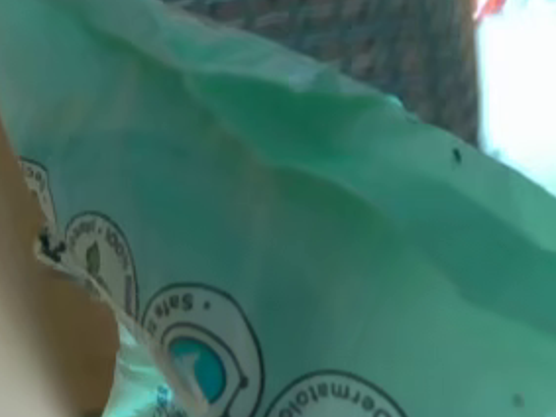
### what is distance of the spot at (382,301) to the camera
3.1 in

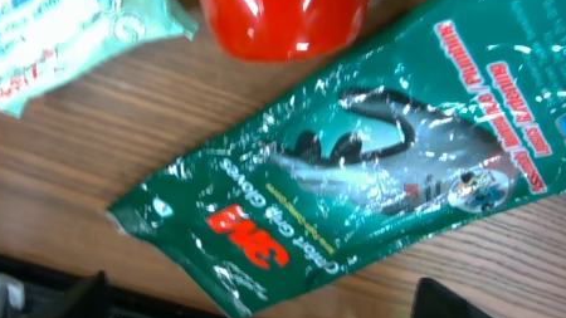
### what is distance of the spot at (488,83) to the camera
7.0 in

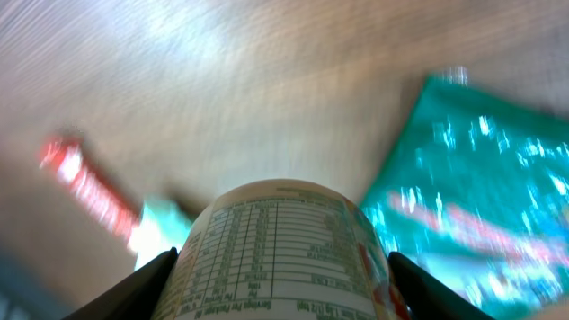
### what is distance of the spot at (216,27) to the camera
5.7 in

